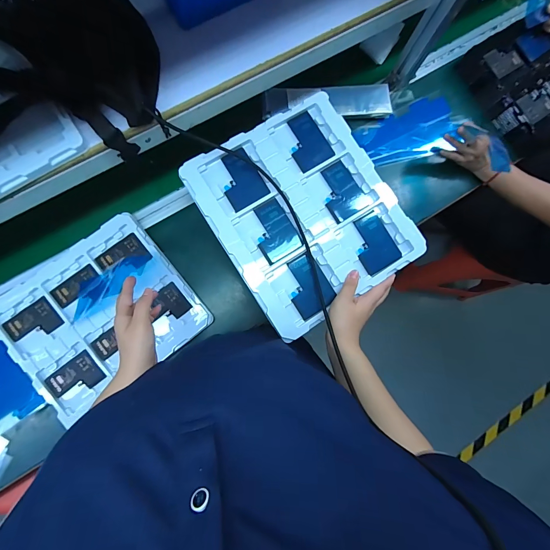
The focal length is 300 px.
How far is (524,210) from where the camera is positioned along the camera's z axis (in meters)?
0.771

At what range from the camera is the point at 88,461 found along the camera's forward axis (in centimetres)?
21.3

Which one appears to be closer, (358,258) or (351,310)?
(351,310)

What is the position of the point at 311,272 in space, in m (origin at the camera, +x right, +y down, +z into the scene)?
(0.057, -0.005, 0.475)

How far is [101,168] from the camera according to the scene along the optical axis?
0.433 metres

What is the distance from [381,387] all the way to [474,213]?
0.731m

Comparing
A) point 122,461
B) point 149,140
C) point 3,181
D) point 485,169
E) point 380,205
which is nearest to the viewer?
point 122,461

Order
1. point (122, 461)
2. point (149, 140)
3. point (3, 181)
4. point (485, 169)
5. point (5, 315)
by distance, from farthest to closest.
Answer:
point (485, 169) → point (5, 315) → point (149, 140) → point (3, 181) → point (122, 461)

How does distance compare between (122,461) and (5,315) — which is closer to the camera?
(122,461)

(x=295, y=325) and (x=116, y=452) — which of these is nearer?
(x=116, y=452)

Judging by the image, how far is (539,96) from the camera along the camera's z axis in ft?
2.293

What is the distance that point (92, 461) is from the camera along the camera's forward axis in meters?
0.212

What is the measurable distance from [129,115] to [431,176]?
672 millimetres

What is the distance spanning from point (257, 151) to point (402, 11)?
14.35 inches

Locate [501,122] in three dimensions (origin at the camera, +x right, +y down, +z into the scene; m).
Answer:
(0.534, -0.360, 0.709)

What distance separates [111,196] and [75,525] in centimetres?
58.8

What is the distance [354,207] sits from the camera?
49.0 centimetres

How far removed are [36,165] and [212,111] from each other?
10.15 inches

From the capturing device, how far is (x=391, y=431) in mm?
381

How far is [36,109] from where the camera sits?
1.270 ft

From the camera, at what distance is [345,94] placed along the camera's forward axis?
2.159 ft

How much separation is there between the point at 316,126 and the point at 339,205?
0.143 m

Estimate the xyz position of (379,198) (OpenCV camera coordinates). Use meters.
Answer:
(0.171, -0.126, 0.493)
